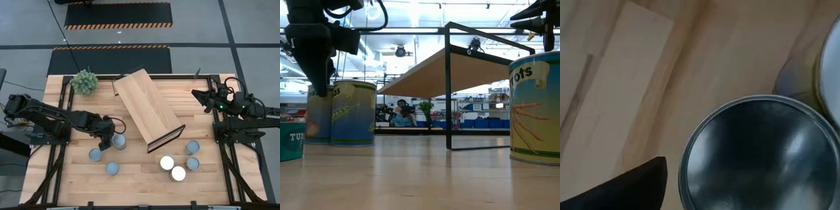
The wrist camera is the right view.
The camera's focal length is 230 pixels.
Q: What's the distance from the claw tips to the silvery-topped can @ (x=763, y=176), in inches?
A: approximately 1 in
